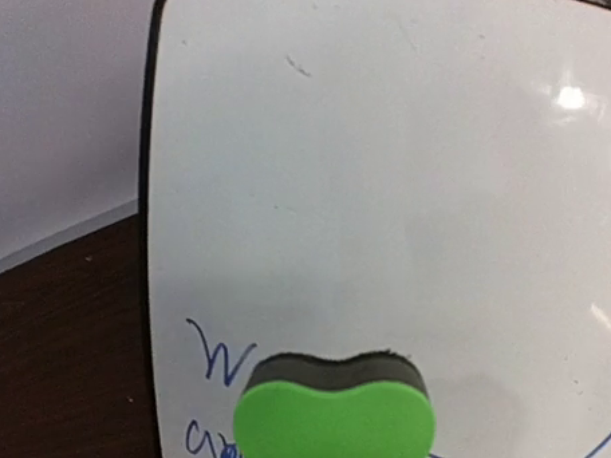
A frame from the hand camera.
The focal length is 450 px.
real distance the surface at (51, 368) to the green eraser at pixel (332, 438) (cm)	36.3
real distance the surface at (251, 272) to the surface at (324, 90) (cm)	7.6
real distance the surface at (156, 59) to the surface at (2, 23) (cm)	22.9
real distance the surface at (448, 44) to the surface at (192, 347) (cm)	16.8
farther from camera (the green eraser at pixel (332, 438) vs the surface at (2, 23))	surface at (2, 23)
